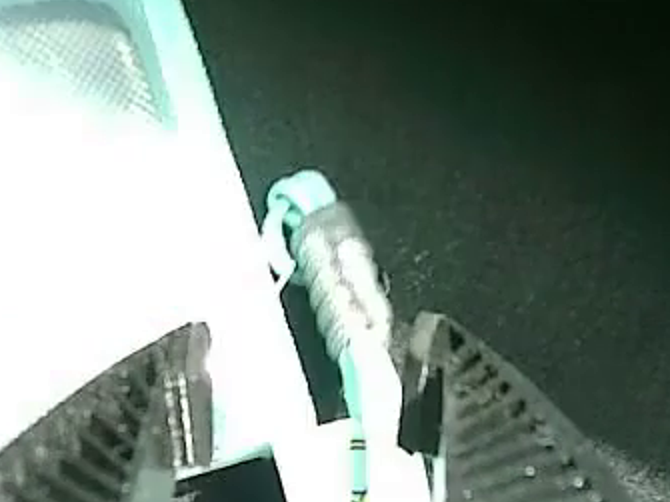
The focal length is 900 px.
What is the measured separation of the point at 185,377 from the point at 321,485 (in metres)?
0.065

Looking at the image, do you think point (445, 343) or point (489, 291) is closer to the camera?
point (445, 343)

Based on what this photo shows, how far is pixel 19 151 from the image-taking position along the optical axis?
0.669 ft

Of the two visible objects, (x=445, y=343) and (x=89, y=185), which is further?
(x=89, y=185)

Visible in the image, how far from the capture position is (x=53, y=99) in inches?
8.13

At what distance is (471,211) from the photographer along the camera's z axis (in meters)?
0.238

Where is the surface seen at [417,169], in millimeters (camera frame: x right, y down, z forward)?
(21, -21, 236)

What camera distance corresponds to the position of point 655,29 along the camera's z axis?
25.8 cm

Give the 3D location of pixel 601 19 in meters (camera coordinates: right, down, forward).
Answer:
(0.074, -0.065, 0.254)

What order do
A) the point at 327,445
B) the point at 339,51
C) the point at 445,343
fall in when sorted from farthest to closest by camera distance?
the point at 339,51, the point at 327,445, the point at 445,343

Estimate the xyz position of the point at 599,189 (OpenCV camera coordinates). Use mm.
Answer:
(71, -17, 248)

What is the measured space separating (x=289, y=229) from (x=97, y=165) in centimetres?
4.7

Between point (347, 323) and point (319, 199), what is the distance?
0.033 m

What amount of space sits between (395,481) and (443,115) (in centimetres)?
10.7

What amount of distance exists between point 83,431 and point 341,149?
0.449 feet

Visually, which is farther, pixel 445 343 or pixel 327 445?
pixel 327 445

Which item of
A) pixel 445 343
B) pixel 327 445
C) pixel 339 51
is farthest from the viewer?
pixel 339 51

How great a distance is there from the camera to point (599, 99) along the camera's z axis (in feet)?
0.824

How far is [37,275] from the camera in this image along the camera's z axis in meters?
0.202

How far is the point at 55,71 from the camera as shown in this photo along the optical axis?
20.7 cm

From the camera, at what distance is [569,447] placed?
0.109m

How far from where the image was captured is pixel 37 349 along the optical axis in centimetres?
19.8

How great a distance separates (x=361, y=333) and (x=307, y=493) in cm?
3.3
